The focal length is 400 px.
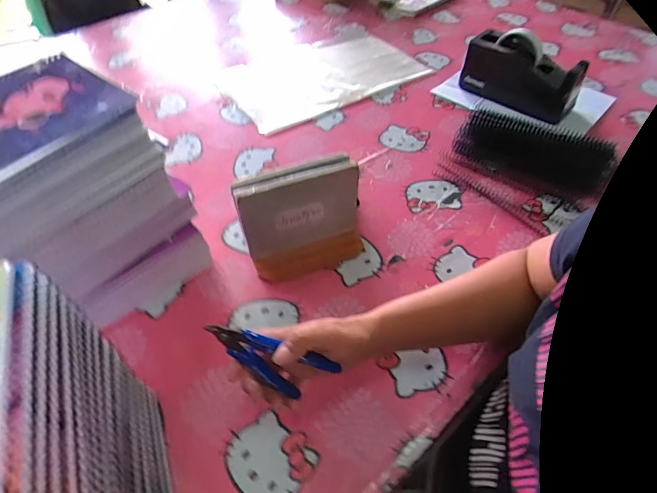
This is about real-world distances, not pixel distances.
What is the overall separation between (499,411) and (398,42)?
0.842 m

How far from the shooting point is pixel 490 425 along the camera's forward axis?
1.253 feet

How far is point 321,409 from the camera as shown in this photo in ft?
1.374

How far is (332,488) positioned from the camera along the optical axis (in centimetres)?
37.6

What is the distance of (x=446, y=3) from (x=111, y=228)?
3.446 feet

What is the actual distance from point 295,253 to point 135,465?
288 mm

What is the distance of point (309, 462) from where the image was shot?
1.271 feet

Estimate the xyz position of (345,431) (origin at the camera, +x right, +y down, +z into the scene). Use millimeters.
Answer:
(17, 186, 407)

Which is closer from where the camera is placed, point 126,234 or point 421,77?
point 126,234

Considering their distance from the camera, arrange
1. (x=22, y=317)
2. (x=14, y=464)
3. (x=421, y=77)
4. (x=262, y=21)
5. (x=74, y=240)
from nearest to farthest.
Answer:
(x=14, y=464), (x=22, y=317), (x=74, y=240), (x=421, y=77), (x=262, y=21)

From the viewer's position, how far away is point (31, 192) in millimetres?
328

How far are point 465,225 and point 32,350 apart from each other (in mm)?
506

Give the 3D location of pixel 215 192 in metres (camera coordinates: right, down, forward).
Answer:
(-0.177, -0.084, 0.633)

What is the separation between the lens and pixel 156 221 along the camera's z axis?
1.502 feet

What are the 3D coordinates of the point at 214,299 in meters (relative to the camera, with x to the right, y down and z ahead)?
(-0.143, 0.067, 0.509)

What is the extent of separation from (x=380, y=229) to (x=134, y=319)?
0.335 m

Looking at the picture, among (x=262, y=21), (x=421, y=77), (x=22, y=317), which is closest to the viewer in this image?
(x=22, y=317)

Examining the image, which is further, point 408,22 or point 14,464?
point 408,22

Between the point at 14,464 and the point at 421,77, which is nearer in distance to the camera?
the point at 14,464

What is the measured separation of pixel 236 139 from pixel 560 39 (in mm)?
793

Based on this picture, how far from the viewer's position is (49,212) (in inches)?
13.66

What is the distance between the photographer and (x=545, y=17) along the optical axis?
97.9 centimetres

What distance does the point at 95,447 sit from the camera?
0.247m
